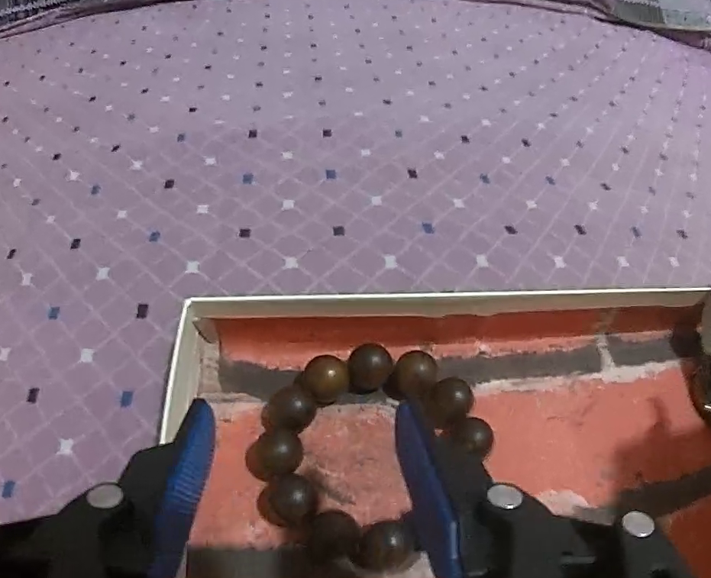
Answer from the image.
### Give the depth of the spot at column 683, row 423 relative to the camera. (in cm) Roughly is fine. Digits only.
20

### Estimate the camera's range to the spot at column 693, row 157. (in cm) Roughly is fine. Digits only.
39

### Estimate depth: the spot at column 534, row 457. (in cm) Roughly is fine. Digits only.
19

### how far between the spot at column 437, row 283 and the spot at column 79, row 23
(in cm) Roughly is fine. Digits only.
66

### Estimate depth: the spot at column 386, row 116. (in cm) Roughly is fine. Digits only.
36

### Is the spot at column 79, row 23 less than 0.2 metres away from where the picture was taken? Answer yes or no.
No.

